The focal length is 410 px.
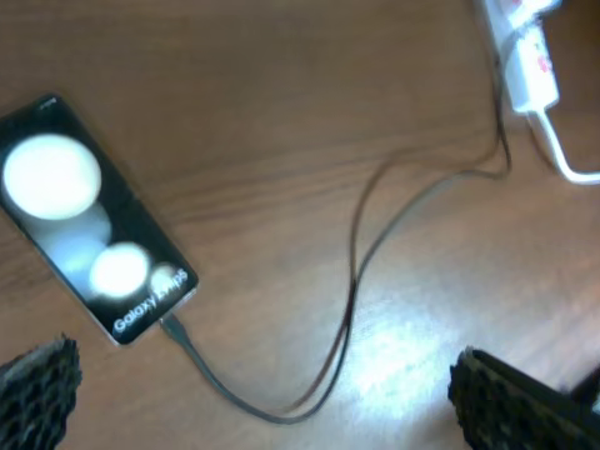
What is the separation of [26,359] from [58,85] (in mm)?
246

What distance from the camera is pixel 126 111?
283 mm

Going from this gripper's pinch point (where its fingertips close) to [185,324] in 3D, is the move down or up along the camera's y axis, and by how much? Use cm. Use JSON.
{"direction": "down", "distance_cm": 3.8}

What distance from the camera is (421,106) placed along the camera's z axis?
42.9 centimetres

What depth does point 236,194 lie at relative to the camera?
31.8 cm

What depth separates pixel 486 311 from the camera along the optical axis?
448 mm

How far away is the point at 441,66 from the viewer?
0.451 meters

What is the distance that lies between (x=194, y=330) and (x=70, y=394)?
20.5cm

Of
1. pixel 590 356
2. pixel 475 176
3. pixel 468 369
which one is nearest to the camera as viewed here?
pixel 468 369

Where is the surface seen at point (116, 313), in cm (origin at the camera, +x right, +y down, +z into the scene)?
(-12.2, 5.9, 26.2)

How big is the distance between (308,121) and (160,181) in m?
0.141

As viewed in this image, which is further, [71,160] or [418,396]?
[418,396]

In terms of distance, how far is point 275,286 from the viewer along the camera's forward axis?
0.327 meters

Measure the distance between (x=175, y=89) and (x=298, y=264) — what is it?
0.553ft

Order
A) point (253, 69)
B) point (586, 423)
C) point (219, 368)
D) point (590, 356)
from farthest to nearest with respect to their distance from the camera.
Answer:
point (590, 356) → point (253, 69) → point (219, 368) → point (586, 423)

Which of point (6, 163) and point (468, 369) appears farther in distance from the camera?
point (6, 163)

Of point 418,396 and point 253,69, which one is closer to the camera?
point 253,69

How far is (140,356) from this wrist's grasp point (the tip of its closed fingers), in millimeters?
213

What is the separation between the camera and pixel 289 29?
0.358 metres

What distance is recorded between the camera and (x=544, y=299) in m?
0.500

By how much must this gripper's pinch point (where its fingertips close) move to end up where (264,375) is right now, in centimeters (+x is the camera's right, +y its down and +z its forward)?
(-2.1, 8.4, 22.0)

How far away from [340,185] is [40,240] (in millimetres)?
239

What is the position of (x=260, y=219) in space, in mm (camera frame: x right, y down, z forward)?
(-32, -4, 326)

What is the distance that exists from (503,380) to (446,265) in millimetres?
359

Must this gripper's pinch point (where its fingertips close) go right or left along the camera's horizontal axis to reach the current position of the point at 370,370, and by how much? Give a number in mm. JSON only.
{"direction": "right", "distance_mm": 70}

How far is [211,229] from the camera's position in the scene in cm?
30.6

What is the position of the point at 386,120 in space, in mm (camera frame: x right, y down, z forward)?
(84, -102, 403)
